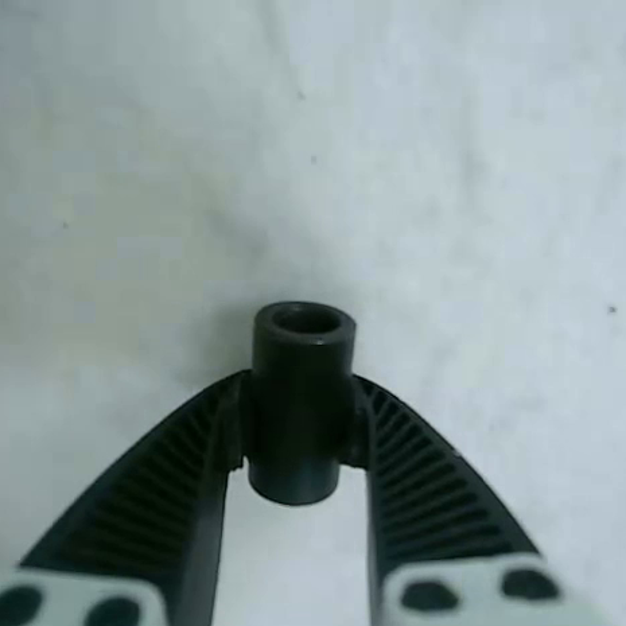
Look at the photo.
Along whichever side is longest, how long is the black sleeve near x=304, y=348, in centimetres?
Roughly 4.4 cm
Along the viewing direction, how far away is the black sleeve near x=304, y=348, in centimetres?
Roughly 11.7 cm
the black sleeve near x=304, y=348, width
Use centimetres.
Roughly 2.2 cm
